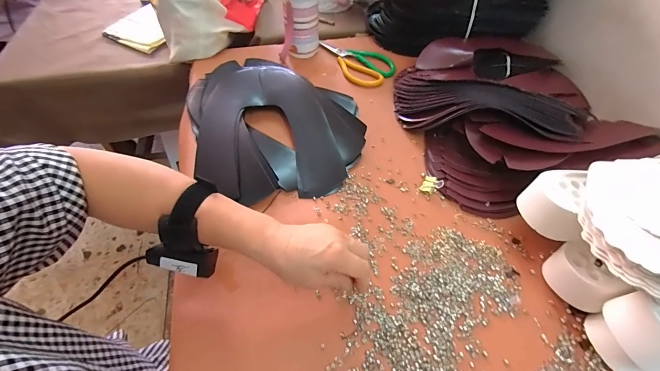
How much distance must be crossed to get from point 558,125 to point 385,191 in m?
0.271

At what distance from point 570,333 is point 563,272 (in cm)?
6.8

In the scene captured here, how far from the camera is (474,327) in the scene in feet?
1.189

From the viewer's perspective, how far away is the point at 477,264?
404 millimetres

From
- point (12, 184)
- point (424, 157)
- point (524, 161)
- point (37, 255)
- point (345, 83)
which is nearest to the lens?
point (12, 184)

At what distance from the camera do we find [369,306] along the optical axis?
0.372 metres

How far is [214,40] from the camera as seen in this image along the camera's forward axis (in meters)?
0.619

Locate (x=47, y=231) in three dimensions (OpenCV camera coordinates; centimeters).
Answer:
(-23.7, 3.9, 26.7)

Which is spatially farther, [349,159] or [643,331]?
[349,159]

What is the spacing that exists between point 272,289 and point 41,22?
0.952 metres

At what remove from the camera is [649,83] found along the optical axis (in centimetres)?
47.3

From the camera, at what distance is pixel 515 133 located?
17.81 inches

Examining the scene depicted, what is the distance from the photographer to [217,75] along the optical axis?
568mm

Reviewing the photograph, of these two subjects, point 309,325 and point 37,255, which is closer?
point 37,255

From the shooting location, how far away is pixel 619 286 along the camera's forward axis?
339 mm

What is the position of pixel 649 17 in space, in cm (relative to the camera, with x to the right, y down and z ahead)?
(46.9, -24.7, 46.7)

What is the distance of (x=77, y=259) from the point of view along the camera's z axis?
44.65 inches

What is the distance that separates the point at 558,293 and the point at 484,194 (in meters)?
0.148

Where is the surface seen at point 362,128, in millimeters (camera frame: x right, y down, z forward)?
(52, -93, 516)

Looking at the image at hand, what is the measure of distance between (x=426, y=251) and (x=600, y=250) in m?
0.174

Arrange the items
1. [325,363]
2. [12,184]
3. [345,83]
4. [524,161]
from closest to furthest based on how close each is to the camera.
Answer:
1. [12,184]
2. [325,363]
3. [524,161]
4. [345,83]

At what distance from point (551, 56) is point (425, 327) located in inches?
20.95

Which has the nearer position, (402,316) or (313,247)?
(313,247)
